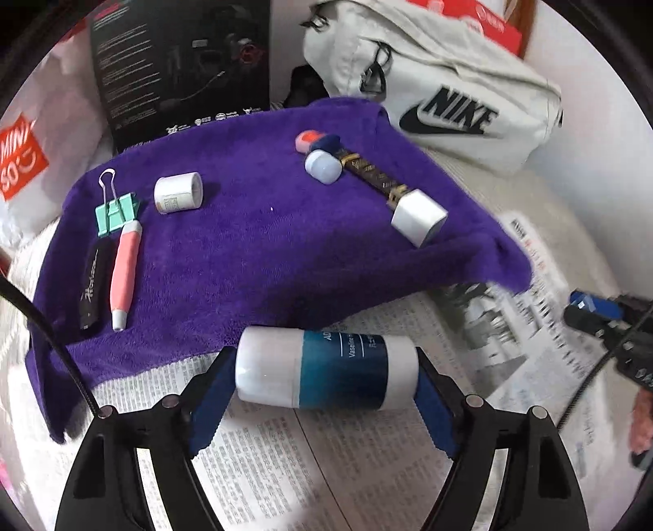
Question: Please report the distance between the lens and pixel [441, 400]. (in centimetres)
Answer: ~7.3 centimetres

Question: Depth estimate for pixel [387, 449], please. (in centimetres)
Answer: ~10.5 centimetres

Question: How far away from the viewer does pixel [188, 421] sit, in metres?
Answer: ~0.061 metres

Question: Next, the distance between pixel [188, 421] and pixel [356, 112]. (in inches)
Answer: ~11.4 inches

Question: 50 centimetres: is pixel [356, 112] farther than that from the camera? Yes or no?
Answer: no

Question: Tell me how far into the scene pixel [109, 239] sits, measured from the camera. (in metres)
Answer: ~0.144 metres

